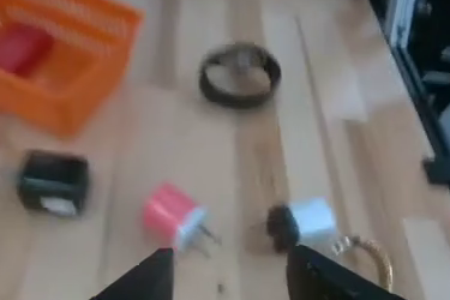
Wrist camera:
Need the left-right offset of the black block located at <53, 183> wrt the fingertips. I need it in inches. 3.9 inches left
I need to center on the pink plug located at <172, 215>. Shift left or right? left
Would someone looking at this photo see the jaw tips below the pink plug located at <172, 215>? yes
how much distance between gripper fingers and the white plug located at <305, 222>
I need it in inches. 6.0 inches
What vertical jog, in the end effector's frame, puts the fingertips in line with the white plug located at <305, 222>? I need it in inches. 1.8 inches down
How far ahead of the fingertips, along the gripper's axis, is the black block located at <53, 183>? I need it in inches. 5.1 inches
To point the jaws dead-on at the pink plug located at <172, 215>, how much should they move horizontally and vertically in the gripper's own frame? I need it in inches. 1.1 inches left, 1.5 inches down
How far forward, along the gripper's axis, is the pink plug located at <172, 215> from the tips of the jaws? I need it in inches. 4.9 inches
